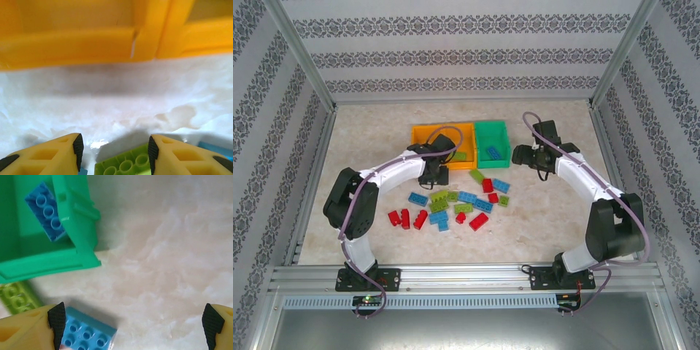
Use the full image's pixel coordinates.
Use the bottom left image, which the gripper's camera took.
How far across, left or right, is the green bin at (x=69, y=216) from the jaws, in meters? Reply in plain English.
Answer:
Seen from the wrist camera, the green bin at (x=69, y=216) is offset from the fingertips by 0.047m left.
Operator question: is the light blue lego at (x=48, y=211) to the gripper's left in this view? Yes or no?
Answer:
Yes
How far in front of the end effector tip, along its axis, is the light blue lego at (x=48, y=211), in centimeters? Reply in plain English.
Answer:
In the pointing direction, the distance still to close between the jaws and the light blue lego at (x=48, y=211) is 13.1cm.
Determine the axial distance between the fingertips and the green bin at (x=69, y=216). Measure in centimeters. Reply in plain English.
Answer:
The axial distance from the jaws to the green bin at (x=69, y=216) is 6.7cm.
